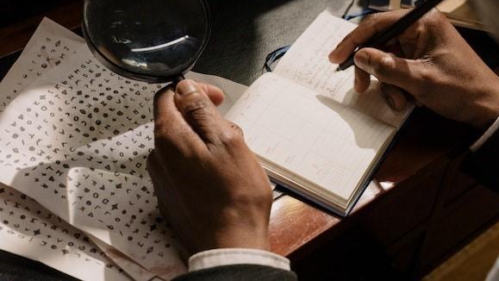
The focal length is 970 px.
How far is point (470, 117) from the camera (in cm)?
78.5
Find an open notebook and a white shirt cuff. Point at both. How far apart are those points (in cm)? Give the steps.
Open notebook: at (317, 121), depth ≈ 77.7 cm
White shirt cuff: at (236, 259), depth ≈ 66.3 cm
Offset in the image plane ≈ 10.9 cm
Depth offset = 77.7 - 66.3 = 11.4 cm
Total distance = √(offset in the image plane² + depth offset²) = √(10.9² + 11.4²) = 15.8 cm
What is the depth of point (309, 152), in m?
0.76
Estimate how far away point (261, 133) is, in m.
0.76
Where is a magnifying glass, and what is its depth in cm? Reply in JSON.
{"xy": [146, 20], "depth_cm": 72.2}
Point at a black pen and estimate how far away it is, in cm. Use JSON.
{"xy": [406, 20], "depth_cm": 76.8}
